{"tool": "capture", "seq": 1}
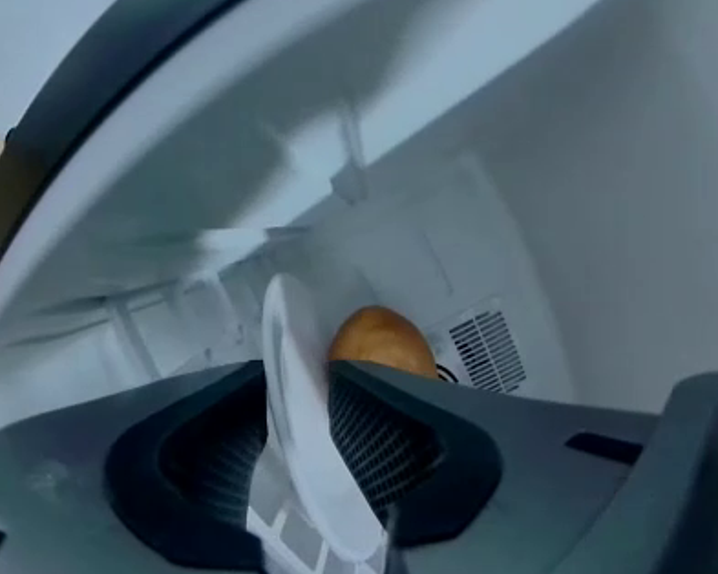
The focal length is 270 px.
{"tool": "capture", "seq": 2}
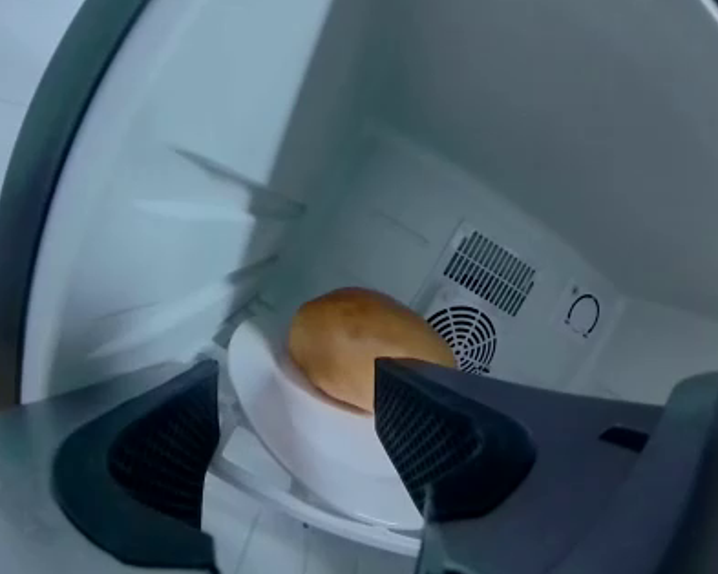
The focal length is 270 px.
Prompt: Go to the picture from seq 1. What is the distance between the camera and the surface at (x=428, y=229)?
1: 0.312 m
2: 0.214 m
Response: 2

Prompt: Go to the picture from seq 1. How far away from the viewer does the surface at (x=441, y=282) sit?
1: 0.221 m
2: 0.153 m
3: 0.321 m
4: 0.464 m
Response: 1

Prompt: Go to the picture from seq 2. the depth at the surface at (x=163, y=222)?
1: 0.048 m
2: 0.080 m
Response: 1

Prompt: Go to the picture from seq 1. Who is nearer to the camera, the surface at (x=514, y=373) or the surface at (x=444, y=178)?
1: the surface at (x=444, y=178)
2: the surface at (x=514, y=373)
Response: 1

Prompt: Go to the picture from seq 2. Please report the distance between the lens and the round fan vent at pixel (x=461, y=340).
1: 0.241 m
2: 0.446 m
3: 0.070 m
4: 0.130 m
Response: 1

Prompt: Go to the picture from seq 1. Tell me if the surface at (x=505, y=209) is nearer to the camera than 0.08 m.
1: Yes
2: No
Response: 2

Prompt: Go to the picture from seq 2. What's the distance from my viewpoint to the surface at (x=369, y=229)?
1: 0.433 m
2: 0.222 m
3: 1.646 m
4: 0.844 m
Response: 2

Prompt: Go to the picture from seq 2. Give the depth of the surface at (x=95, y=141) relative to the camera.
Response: 0.025 m

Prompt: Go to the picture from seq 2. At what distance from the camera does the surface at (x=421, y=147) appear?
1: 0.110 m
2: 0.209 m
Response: 2

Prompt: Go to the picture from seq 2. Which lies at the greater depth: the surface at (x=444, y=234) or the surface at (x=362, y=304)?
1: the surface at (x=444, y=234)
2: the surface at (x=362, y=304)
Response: 1

